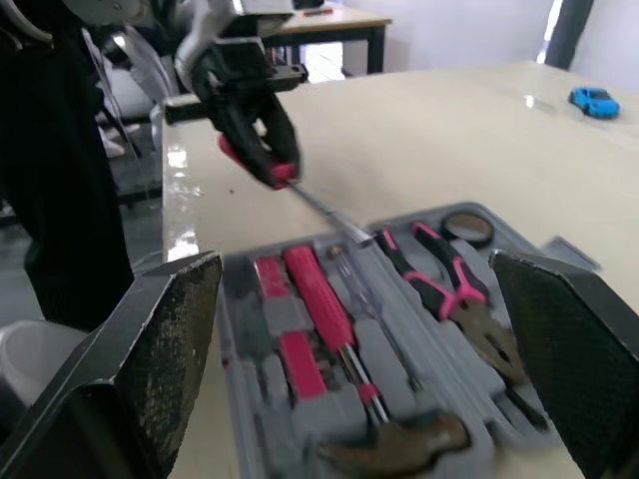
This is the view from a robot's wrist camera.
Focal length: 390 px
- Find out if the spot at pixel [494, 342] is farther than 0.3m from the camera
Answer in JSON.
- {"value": false}
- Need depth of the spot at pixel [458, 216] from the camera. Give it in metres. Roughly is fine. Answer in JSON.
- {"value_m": 0.33}
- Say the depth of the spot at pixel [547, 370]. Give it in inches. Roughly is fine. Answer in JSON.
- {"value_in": 3}
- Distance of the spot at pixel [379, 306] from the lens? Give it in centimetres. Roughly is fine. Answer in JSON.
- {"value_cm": 26}
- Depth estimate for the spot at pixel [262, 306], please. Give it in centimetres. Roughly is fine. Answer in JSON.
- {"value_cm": 27}
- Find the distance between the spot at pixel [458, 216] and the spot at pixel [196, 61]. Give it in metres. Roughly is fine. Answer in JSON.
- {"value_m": 0.24}
